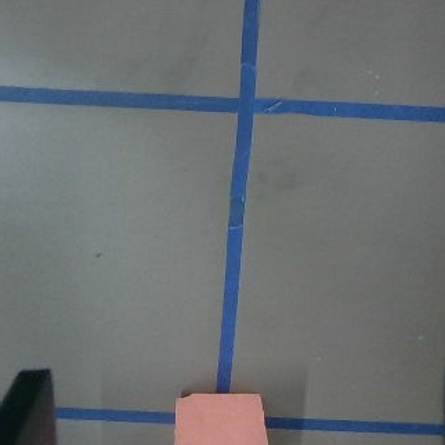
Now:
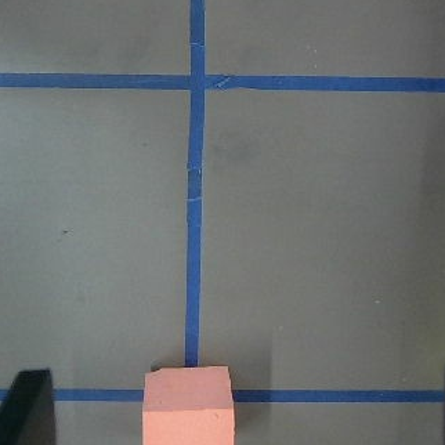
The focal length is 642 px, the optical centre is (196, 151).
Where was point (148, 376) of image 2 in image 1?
[179, 402]
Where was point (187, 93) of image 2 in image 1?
[234, 116]
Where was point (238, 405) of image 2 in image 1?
[270, 434]
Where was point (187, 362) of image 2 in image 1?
[219, 388]
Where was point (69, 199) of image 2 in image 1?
[104, 222]
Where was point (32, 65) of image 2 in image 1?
[68, 81]
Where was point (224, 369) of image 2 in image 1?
[257, 398]
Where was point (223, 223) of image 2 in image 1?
[265, 252]
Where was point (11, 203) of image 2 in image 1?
[42, 224]
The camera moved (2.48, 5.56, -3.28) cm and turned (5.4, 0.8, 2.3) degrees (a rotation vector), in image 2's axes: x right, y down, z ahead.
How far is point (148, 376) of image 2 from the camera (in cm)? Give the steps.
Match in image 1: (179, 402)
Lens distortion: small
With the camera's turn undone = (179, 402) rotated by (-5.4, -0.8, -2.3) degrees = (181, 475)
Disparity in y = 475 - 376 = 99 px
Pixels from centre = 475 - 151 = 324 px
Depth = (focal length * move down - pixels from centre * move ahead) / disparity = (642 * 5.56 - 324 * (-3.28)) / 99 = (3569.52 - (-1062.72)) / 99 = 4632.24 / 99 = 46.8 cm
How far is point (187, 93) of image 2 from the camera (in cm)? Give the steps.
Match in image 1: (234, 116)
Lens distortion: small
With the camera's turn undone = (234, 116) rotated by (-5.4, -0.8, -2.3) degrees = (225, 175)
Disparity in y = 175 - 93 = 82 px
Pixels from centre = 175 - 151 = 24 px
Depth = (focal length * move down - pixels from centre * move ahead) / disparity = (642 * 5.56 - 24 * (-3.28)) / 82 = (3569.52 - (-78.72)) / 82 = 3648.24 / 82 = 44.5 cm
